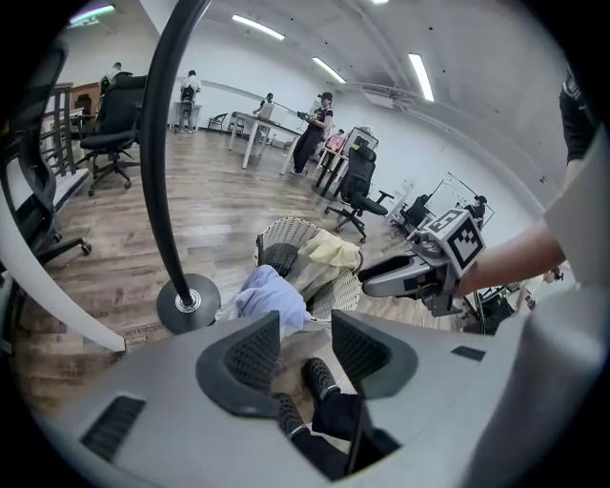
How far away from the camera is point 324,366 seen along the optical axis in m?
0.519

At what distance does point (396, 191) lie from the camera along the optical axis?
3239mm

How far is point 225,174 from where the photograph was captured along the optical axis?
151.5cm

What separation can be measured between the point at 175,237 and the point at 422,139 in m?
5.001

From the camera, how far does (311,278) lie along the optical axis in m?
0.638

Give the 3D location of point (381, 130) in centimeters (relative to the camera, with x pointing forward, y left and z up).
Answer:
(323.1, -224.1, 330.6)

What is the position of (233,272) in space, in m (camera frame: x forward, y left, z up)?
(0.737, 0.392, -0.160)

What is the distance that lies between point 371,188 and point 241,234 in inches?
157.27

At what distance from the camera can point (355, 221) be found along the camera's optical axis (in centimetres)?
176.9

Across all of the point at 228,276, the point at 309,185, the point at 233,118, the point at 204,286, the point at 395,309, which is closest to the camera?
the point at 204,286

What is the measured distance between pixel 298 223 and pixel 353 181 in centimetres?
119.7

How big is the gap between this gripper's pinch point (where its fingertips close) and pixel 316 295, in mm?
599

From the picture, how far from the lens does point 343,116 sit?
3.914m

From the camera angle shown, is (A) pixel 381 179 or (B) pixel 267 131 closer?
(B) pixel 267 131

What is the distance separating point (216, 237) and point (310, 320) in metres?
0.820

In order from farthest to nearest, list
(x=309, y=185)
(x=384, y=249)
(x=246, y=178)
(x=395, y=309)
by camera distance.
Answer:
(x=309, y=185)
(x=384, y=249)
(x=246, y=178)
(x=395, y=309)

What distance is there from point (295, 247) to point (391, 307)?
3.391 ft

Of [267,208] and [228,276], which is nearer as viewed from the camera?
[228,276]

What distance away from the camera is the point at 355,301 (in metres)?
0.426

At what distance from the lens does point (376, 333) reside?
69mm

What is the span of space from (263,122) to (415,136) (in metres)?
3.823

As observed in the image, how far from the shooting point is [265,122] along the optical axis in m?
1.522

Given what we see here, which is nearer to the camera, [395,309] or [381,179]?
[395,309]

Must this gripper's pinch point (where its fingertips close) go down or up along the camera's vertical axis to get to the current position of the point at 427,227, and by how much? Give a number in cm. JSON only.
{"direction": "up", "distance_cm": 8.1}

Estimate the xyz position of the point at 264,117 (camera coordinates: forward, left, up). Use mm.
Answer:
(1686, 600, 1874)

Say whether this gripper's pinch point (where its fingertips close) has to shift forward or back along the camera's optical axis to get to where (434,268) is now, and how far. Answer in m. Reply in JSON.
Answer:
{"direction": "forward", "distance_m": 0.049}

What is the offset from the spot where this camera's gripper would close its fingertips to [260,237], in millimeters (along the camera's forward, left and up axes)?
(252, 123, 67)
